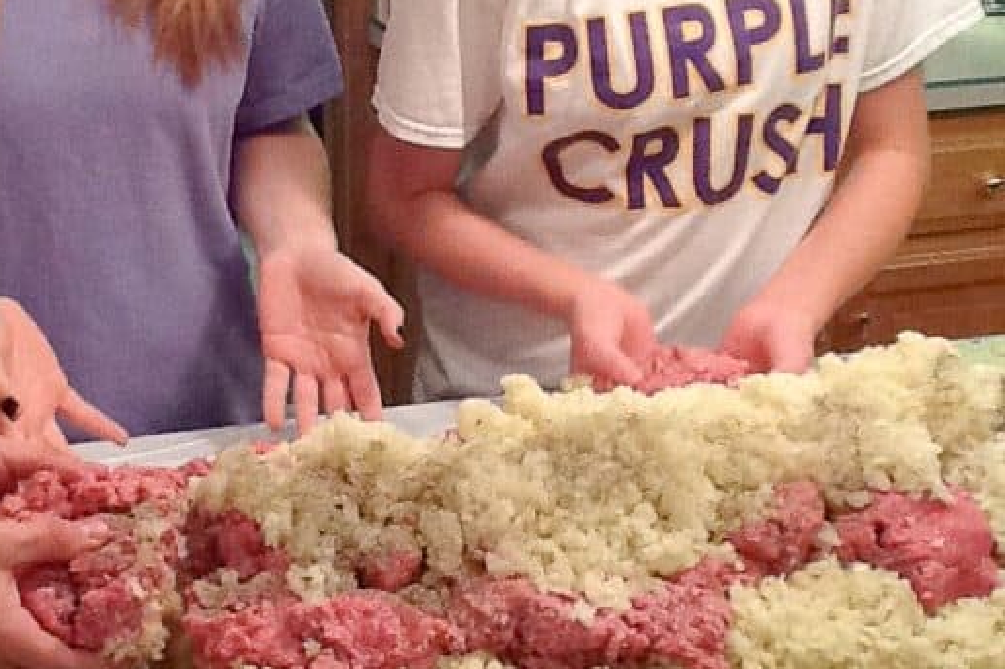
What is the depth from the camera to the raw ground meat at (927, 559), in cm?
80.8
